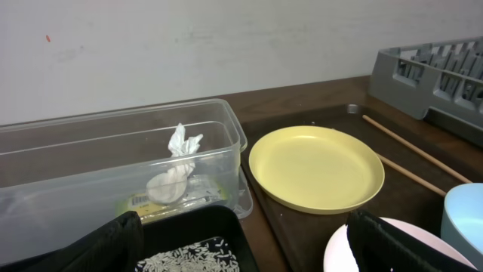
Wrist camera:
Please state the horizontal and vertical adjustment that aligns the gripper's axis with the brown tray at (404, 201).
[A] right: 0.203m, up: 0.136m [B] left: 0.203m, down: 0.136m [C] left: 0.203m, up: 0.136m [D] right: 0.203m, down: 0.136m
D
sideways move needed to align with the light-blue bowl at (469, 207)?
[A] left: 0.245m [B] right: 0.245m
B
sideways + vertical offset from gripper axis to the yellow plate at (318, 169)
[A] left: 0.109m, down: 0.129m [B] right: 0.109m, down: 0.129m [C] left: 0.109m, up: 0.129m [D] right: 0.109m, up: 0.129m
B
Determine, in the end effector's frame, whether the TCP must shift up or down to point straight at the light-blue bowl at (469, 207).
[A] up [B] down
B
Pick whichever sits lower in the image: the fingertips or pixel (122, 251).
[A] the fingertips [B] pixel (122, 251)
B
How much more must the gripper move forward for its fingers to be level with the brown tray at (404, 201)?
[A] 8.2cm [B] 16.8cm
B
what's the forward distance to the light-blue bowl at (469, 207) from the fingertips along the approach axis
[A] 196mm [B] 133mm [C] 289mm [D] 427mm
B
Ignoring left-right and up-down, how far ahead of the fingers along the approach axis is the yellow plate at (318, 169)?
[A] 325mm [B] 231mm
B
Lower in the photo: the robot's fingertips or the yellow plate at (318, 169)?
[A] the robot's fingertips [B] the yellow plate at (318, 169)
A
